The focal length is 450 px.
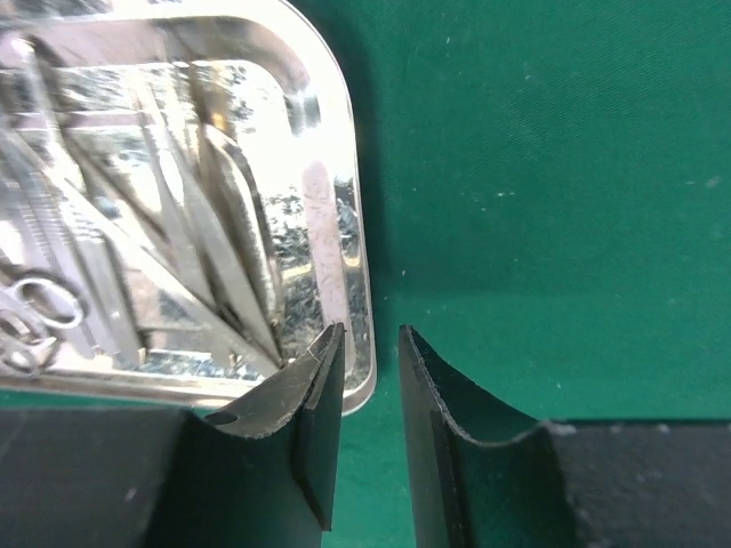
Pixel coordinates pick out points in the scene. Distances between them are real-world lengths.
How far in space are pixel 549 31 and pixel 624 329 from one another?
101 millimetres

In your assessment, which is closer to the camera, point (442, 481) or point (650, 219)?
point (442, 481)

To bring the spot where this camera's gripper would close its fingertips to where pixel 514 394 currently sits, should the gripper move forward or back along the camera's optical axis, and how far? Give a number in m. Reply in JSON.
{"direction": "forward", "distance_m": 0.033}

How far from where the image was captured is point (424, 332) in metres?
0.17

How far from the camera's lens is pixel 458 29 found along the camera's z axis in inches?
4.30

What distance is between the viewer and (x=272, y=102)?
4.93 inches

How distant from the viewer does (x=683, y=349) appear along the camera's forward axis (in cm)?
15.7

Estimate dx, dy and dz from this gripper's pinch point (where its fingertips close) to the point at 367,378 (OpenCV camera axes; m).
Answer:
(-0.002, 0.022, 0.035)

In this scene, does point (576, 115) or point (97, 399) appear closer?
point (576, 115)

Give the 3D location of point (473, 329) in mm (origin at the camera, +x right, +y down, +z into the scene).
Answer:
(36, 18, 166)

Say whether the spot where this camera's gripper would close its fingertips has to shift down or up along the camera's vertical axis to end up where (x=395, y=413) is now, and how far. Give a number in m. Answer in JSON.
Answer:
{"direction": "down", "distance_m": 0.041}

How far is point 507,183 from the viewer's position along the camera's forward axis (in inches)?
5.15

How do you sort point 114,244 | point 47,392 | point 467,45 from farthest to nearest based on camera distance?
point 47,392, point 114,244, point 467,45

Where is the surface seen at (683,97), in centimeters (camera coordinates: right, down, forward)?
(7.7, -4.6, 11.1)

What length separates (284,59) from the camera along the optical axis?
0.387 feet

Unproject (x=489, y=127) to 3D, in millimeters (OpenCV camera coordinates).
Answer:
(31, -42, 122)

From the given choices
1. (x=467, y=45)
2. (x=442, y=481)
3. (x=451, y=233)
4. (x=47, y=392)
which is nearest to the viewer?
(x=442, y=481)

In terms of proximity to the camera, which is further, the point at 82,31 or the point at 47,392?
the point at 47,392

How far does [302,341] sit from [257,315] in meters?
0.02

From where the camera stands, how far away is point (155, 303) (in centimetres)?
18.0

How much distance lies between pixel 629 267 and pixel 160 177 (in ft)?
0.50

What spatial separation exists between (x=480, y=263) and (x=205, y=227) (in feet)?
0.30

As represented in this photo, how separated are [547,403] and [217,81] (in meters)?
0.17

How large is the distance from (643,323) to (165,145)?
0.550ft

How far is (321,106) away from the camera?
0.405ft

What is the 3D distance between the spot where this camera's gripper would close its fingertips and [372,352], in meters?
0.03

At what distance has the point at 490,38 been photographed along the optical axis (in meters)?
0.11
